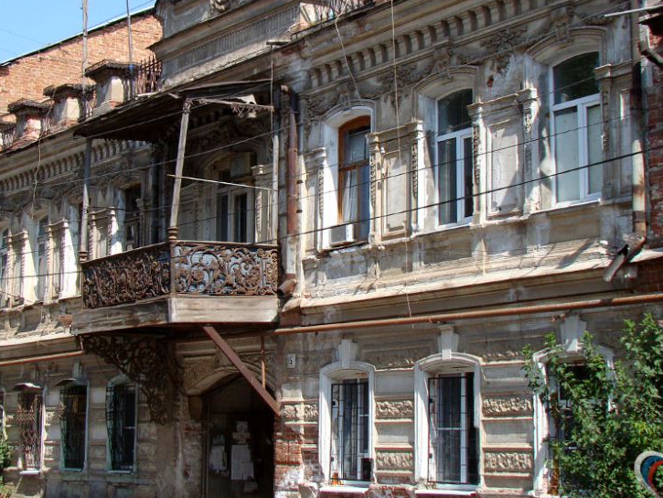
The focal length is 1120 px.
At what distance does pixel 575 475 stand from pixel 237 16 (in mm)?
9312

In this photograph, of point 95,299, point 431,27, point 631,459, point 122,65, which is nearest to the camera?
point 631,459

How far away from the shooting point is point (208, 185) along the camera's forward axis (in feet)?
59.9

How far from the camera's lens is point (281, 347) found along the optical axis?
15.9 metres

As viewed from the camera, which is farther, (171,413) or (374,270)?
(171,413)

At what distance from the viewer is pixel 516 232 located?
12.8m

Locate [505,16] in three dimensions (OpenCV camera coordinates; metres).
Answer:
(2.06, -2.75, 13.21)

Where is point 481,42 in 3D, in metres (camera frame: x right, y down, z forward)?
(1.81, -2.49, 13.50)

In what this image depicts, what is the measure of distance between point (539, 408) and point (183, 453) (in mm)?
7614

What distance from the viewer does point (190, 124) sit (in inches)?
716

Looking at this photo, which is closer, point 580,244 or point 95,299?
point 580,244

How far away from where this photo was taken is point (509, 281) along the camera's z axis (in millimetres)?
12651

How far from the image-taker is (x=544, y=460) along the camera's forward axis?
1218 cm

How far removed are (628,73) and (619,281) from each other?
2177mm

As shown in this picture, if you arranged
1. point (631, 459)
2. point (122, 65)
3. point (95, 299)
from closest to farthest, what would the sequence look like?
point (631, 459), point (95, 299), point (122, 65)

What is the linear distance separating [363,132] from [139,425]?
6905 millimetres

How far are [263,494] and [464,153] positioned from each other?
7.86 m

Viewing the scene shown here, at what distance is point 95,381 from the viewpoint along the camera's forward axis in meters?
20.2

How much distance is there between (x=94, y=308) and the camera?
17046 millimetres

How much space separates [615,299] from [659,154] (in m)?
1.53

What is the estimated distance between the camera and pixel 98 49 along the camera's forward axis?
27016 mm

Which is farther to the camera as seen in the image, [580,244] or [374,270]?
[374,270]

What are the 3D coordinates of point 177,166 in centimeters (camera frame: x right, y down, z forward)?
(-215, -116, 1555)
